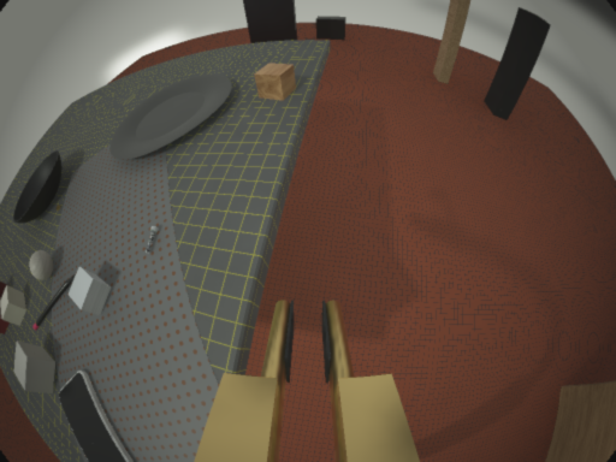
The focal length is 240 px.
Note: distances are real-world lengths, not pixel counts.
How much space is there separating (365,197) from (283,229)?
1.353 ft

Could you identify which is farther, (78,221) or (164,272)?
(78,221)

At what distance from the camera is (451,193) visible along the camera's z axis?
1.08 m

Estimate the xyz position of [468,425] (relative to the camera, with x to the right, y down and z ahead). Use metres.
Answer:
(0.657, 0.795, 0.561)

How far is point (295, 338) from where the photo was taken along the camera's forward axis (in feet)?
2.66

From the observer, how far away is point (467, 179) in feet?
3.69

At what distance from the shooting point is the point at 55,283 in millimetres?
173

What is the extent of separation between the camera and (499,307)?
30.87 inches

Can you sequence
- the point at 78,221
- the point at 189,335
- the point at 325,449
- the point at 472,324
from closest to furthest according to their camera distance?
the point at 189,335 < the point at 78,221 < the point at 325,449 < the point at 472,324

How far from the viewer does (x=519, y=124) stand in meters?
1.45

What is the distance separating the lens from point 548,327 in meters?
0.68

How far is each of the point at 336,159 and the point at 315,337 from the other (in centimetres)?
88.6

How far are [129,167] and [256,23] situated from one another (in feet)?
5.18

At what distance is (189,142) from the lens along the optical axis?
0.848 ft

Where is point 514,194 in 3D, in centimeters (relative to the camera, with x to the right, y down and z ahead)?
(130.3, -23.2, 106.8)

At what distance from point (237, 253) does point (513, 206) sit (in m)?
1.55

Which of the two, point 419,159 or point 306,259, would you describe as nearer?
point 306,259
